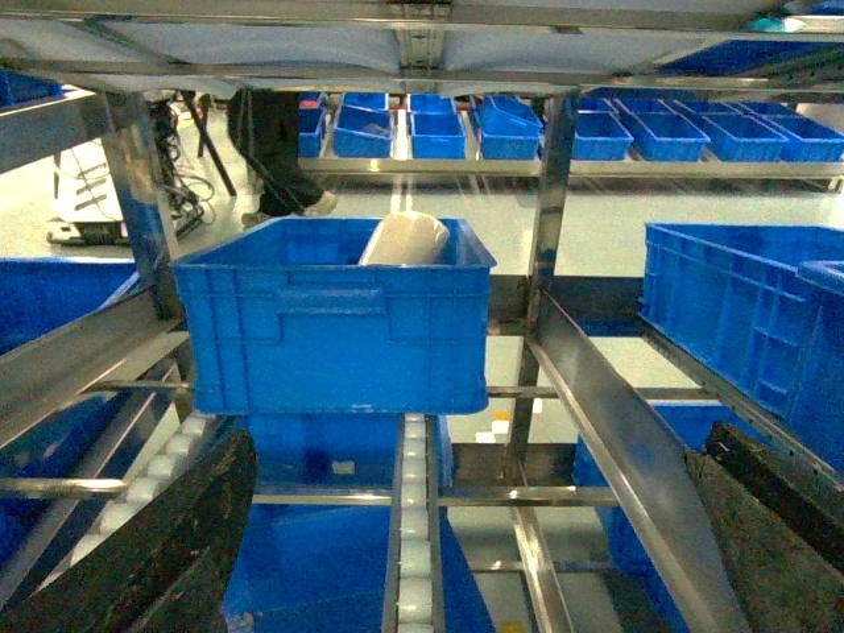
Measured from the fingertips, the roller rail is 0.359 meters away.
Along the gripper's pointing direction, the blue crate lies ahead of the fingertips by 0.388 meters.
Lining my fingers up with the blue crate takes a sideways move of 0.109 meters to the left.
